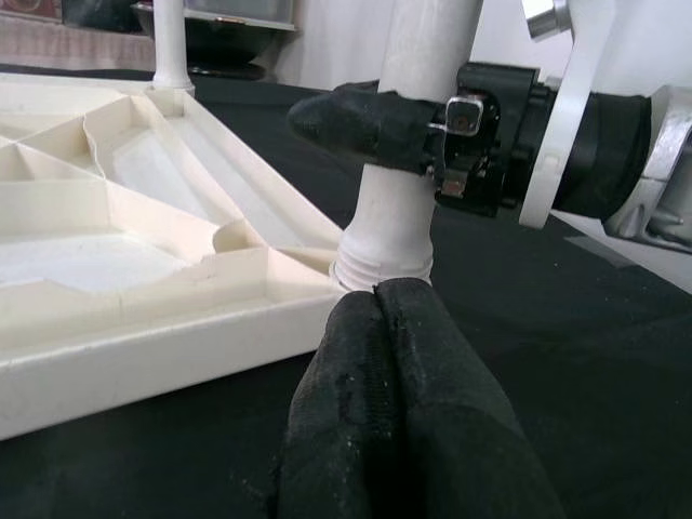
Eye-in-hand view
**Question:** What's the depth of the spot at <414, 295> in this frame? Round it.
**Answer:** 8 cm

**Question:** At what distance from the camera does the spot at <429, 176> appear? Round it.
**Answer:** 19 cm

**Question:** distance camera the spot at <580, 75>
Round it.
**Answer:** 16 cm

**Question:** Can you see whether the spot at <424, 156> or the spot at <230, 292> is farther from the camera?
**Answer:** The spot at <230, 292>

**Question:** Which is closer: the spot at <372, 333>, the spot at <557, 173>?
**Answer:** The spot at <372, 333>

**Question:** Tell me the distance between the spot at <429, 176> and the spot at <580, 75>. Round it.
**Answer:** 7 cm

